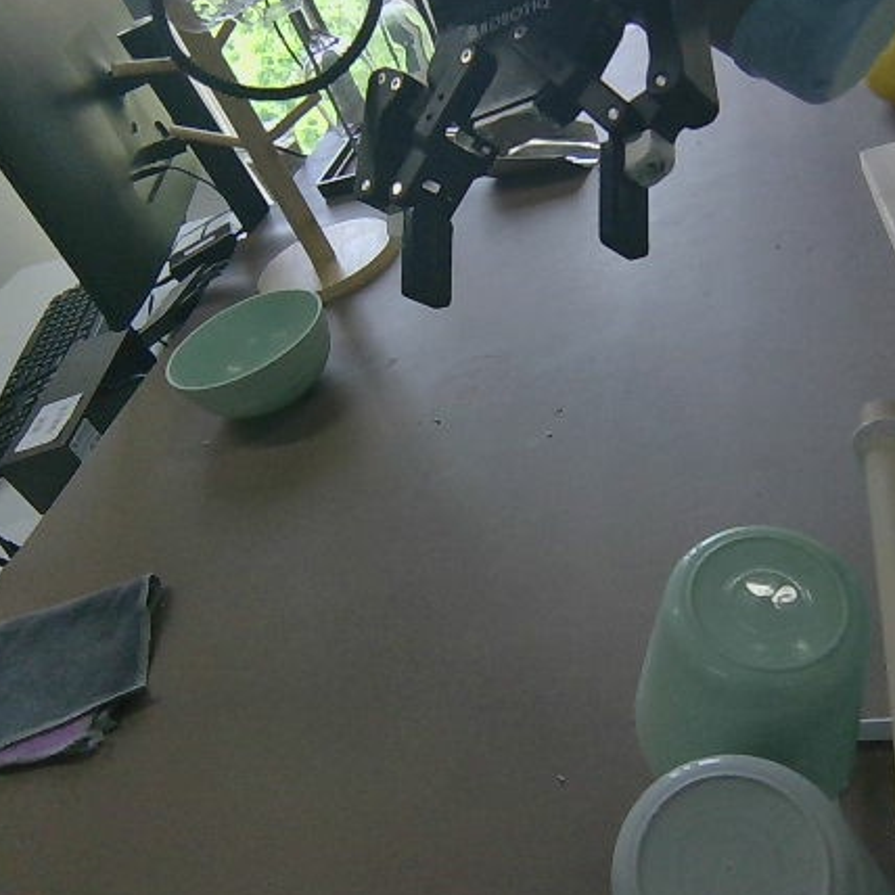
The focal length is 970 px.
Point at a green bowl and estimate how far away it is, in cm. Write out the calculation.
Location: (214, 366)
Edge pixels: (175, 389), (327, 328)
Apparent size = sqrt((327 - 175)^2 + (389 - 328)^2) = 164 px
Real size ≈ 12.8 cm
Depth = focal length * real size / apparent size = 970 * 12.8 / 164 = 75.7 cm
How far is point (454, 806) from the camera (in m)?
0.449
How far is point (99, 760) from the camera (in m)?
0.550
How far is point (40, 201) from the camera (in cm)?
84.8
